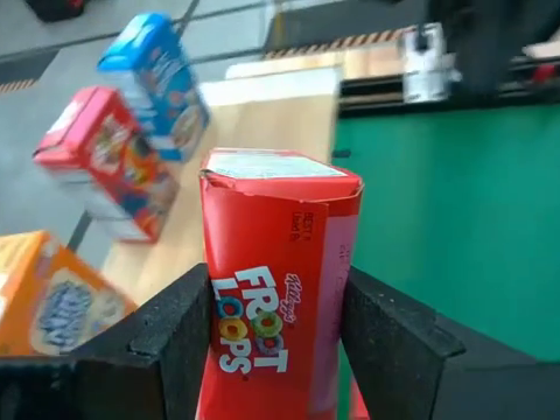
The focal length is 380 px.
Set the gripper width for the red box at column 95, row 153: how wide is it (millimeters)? ~74 mm
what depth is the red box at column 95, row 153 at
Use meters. ~0.276 m
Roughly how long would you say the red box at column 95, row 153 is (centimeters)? ~12.3 cm
